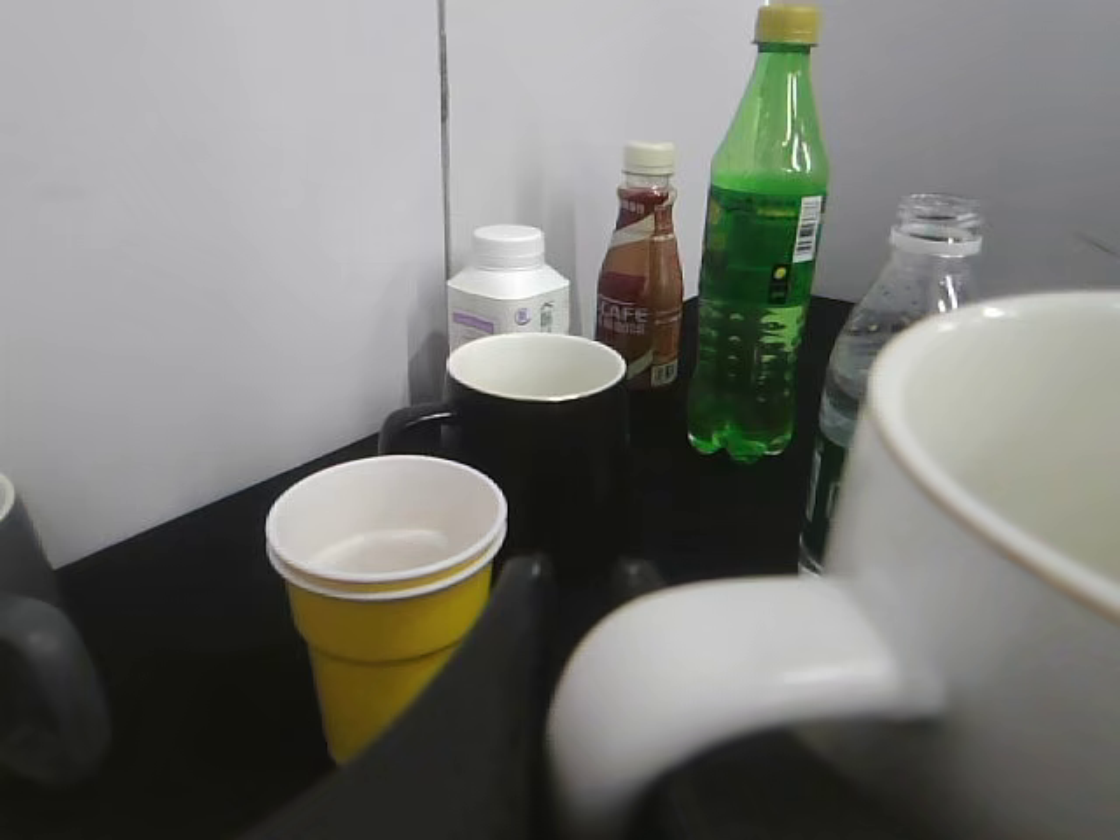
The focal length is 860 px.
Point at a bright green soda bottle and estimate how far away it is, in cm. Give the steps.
Position in the image: (767, 191)
Endpoints: (706, 227), (818, 238)
Apparent size = √((818 − 706)² + (238 − 227)²) = 113 px
True size ≈ 5.7 cm
Distance = focal length × true size / apparent size = 860 × 5.7 / 113 = 43.4 cm
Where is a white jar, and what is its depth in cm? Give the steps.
Position in the image: (508, 293)
Endpoints: (449, 290), (560, 275)
Apparent size = √((560 − 449)² + (290 − 275)²) = 112 px
True size ≈ 6.2 cm
Distance = focal length × true size / apparent size = 860 × 6.2 / 112 = 47.6 cm
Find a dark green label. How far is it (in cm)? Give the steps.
Position in the image: (760, 237)
Endpoints: (755, 303), (767, 195)
Apparent size = √((767 − 755)² + (303 − 195)²) = 109 px
True size ≈ 5.5 cm
Distance = focal length × true size / apparent size = 860 × 5.5 / 109 = 43.4 cm
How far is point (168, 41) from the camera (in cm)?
36.1
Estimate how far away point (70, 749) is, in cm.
24.3
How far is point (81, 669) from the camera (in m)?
0.243
